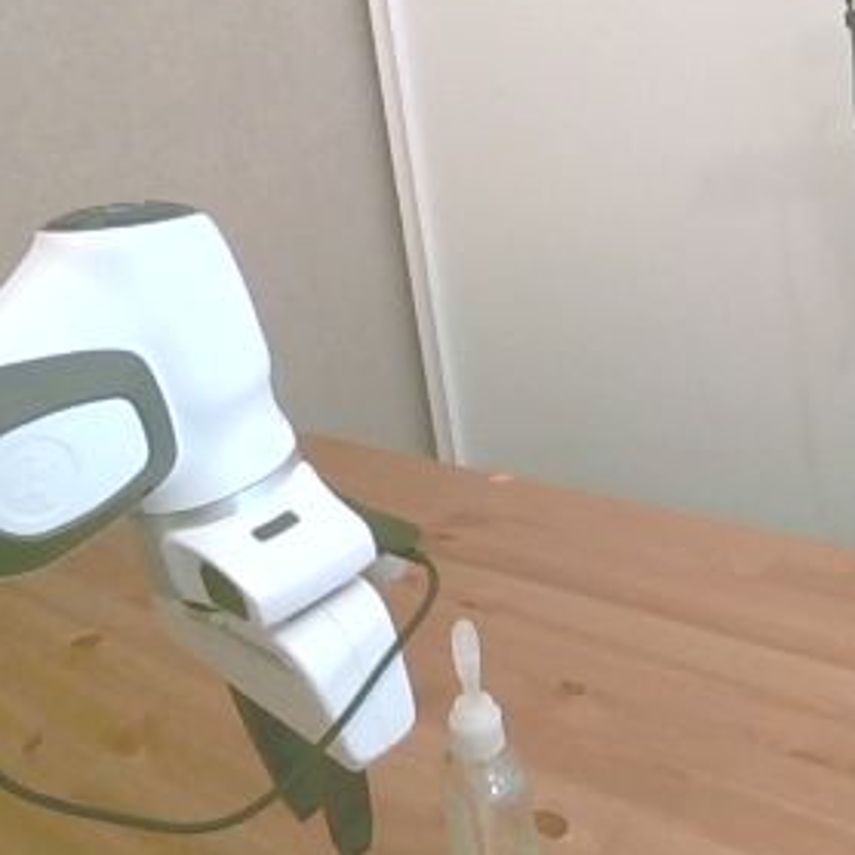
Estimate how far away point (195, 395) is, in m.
0.53
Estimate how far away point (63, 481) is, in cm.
47.7
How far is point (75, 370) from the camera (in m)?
0.48
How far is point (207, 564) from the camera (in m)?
0.53
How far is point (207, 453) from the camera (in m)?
0.54
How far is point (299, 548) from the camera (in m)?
0.53
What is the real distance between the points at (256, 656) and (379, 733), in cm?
7.9
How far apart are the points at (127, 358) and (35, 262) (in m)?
0.06
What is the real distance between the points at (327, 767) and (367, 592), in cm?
11.2
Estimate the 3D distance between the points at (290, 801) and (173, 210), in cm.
33.4
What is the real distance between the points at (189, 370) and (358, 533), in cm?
10.2
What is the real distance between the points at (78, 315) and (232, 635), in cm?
18.9
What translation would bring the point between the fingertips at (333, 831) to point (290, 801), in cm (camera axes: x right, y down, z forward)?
-2.4, -1.3, 0.8
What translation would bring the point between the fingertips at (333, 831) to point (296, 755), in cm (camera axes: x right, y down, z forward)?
-2.1, -3.8, 0.7
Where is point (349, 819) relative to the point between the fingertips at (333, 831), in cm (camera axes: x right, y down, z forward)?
1.2, -2.3, -3.8
